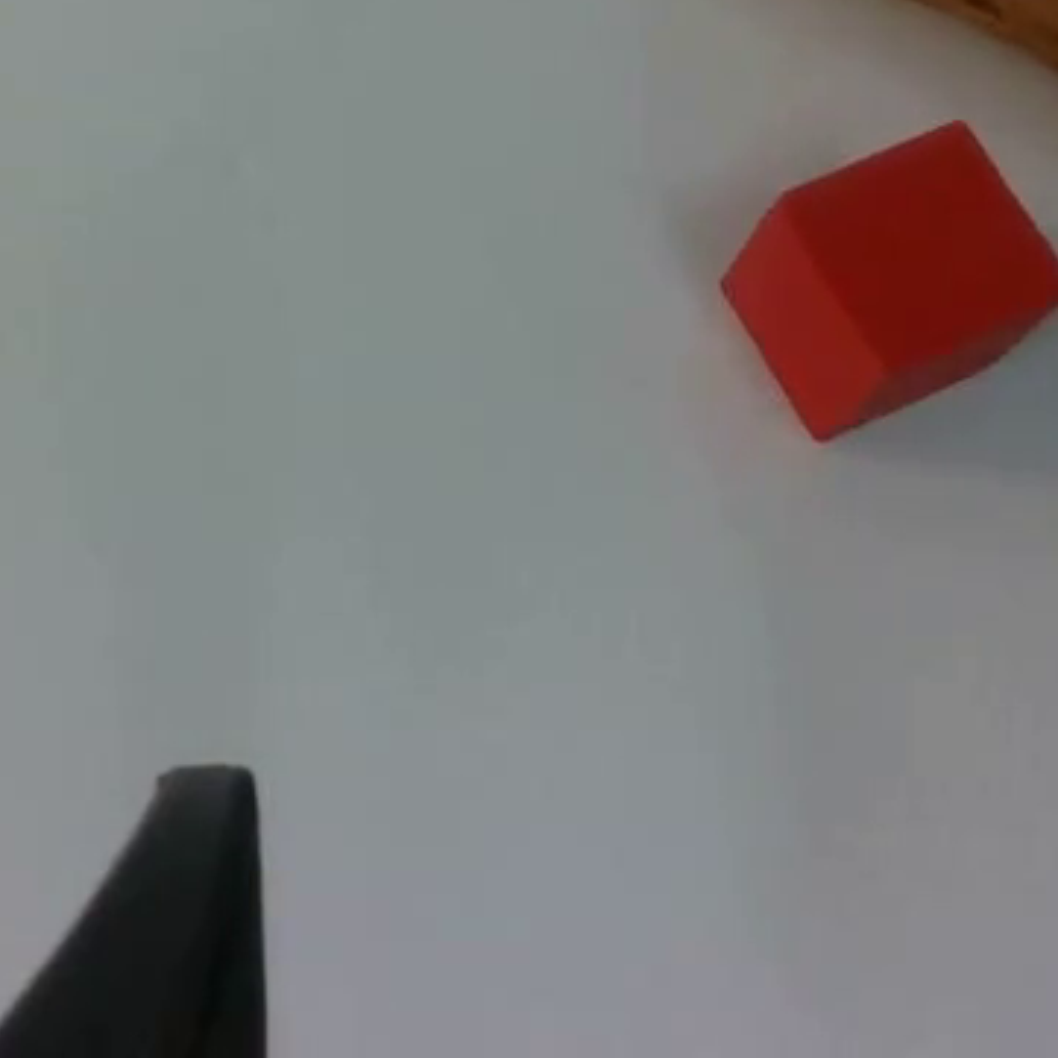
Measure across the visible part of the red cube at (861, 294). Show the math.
Actual size ≈ 6.6 cm
Endpoints: (762, 355), (1017, 199)
Apparent size = sqrt((1017 - 762)^2 + (355 - 199)^2) = 299 px
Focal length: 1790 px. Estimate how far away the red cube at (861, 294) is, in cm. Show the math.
Distance = focal length * actual size / apparent size = 1790 * 6.6 / 299 = 39.5 cm
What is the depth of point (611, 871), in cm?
38.8
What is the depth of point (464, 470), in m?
0.422
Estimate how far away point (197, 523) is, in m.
0.413
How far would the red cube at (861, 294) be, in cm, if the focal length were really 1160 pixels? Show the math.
Distance = focal length * actual size / apparent size = 1160 * 6.6 / 299 = 25.6 cm
